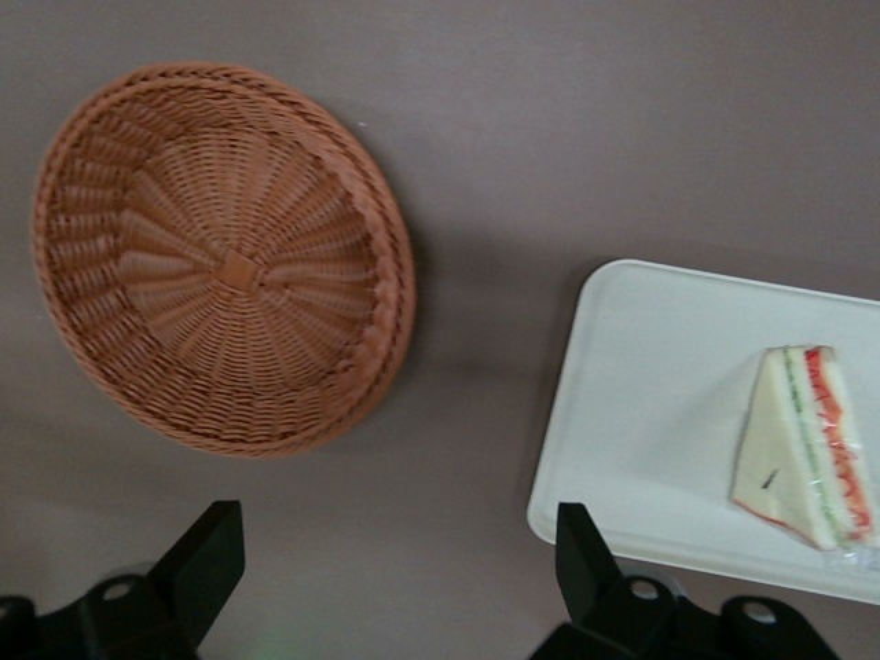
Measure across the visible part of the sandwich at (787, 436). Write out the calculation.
Real size: about 14.3 cm
Opposite edges: (767, 351), (813, 545)
Size in the image = sqrt((813 - 767)^2 + (545 - 351)^2) = 199 px
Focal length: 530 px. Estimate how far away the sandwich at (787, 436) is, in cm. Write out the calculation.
Depth = focal length * real size / size in the image = 530 * 14.3 / 199 = 38.1 cm
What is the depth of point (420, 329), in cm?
44.2
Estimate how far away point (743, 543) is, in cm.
47.7
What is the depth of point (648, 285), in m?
0.412
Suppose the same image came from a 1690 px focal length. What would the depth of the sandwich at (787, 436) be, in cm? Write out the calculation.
Depth = focal length * real size / size in the image = 1690 * 14.3 / 199 = 121.4 cm
